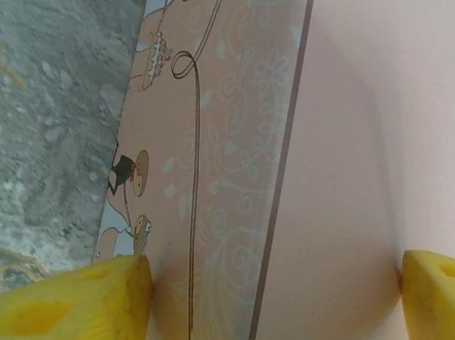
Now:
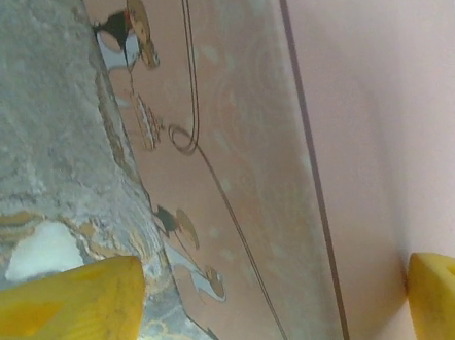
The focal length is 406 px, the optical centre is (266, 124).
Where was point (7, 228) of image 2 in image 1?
hidden
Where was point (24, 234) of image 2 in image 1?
hidden
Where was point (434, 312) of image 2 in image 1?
on the gripper
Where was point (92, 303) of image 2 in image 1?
on the gripper
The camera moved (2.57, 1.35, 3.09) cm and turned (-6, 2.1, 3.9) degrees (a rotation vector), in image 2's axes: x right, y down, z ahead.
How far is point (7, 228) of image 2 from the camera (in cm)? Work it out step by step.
Match in image 1: hidden, so can't triangulate
Depth ≈ 11.4 cm
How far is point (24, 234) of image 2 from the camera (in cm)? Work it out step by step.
Match in image 1: hidden, so can't triangulate
Depth ≈ 11.7 cm
